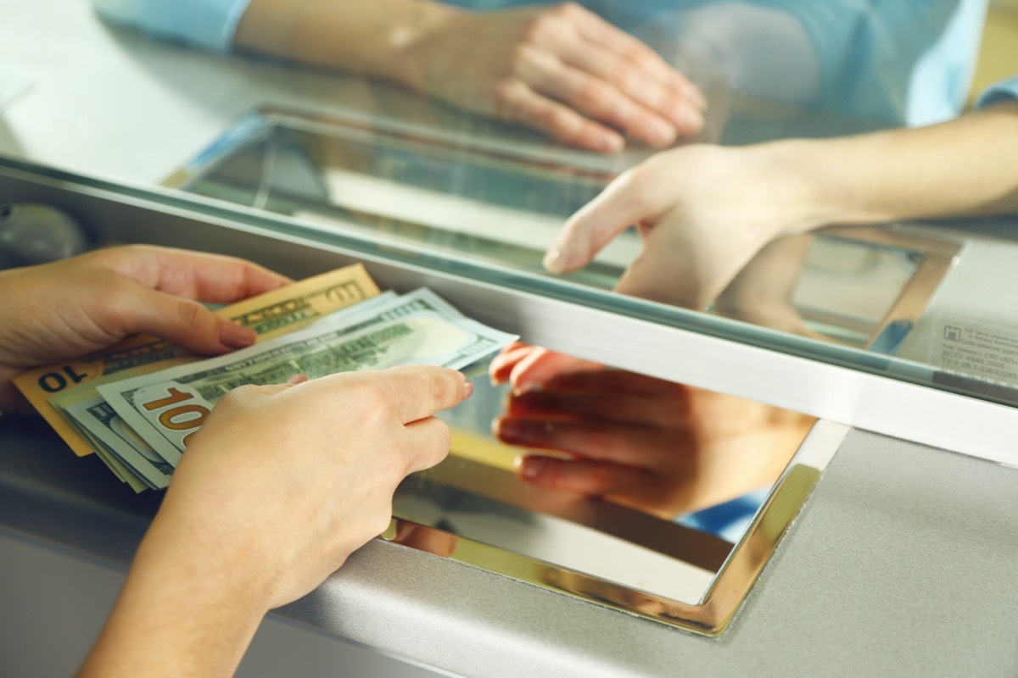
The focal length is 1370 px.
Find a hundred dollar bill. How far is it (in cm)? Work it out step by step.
Pixel: (304, 352)
Endpoints: (117, 411), (517, 337)
Apparent size = √((517 - 117)² + (411 - 337)²) = 407 px
True size ≈ 14.0 cm
Distance from the camera = focal length × true size / apparent size = 1370 × 14.0 / 407 = 47.1 cm
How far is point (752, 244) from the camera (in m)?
0.460
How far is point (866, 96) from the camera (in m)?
0.424
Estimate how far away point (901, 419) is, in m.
0.460
